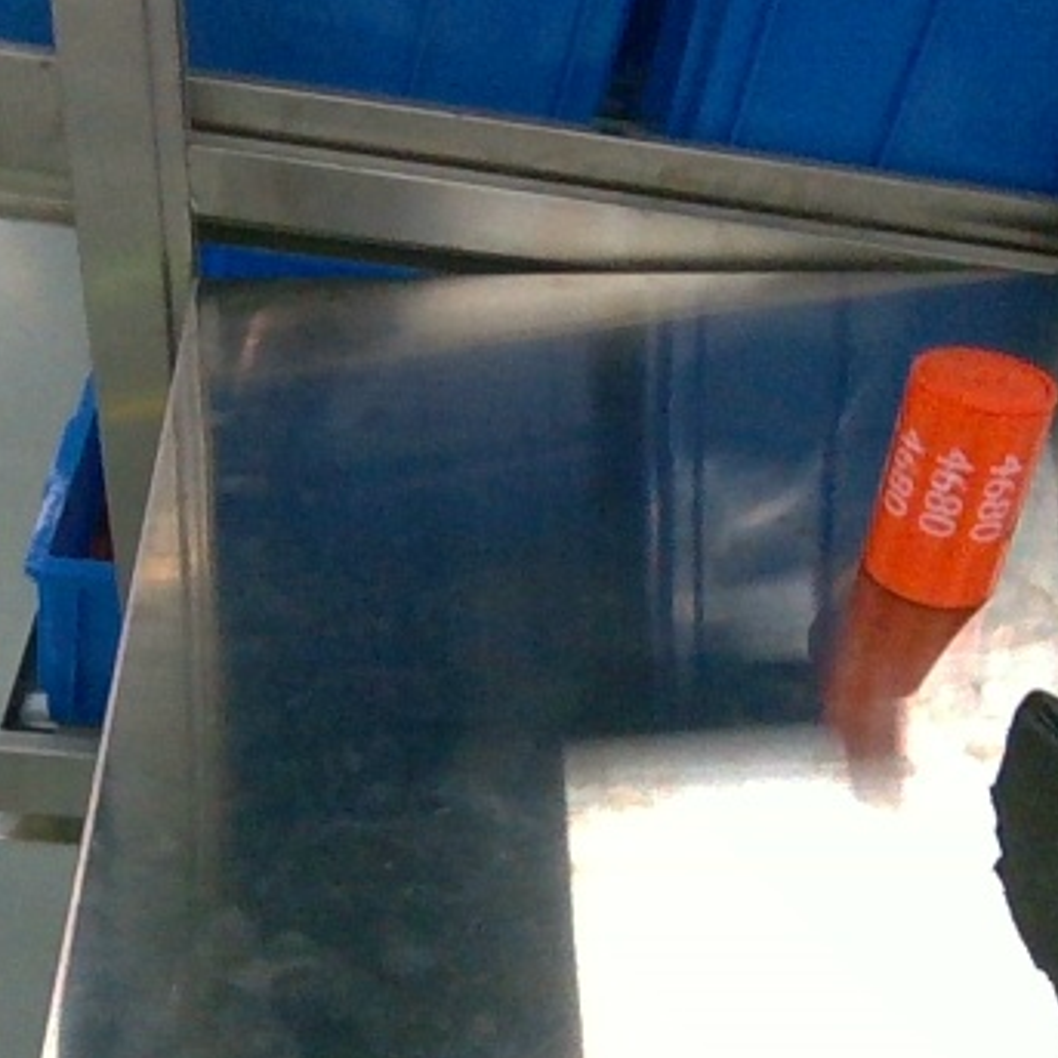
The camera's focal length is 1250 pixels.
Q: I need the length of the capacitor. I need it in mm. A rough figure will do.
A: about 93 mm
Q: How far is the capacitor from me, looking through this camera (mm)? A rough figure will do.
A: about 425 mm
